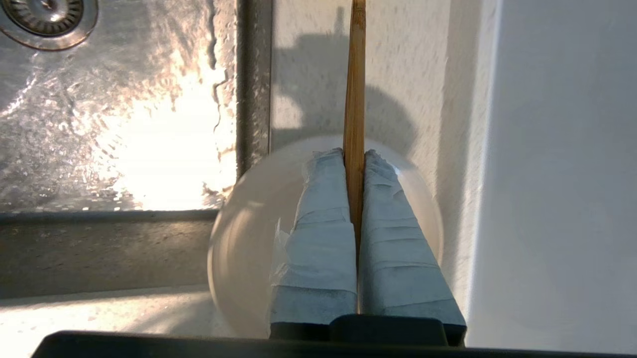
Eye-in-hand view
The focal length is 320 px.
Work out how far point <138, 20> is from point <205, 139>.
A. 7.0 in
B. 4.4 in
A

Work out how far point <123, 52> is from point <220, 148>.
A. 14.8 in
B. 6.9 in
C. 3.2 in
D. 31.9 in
B

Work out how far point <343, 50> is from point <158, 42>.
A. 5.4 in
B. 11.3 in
B

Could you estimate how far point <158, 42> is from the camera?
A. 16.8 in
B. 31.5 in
A

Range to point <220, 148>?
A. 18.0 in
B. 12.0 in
A

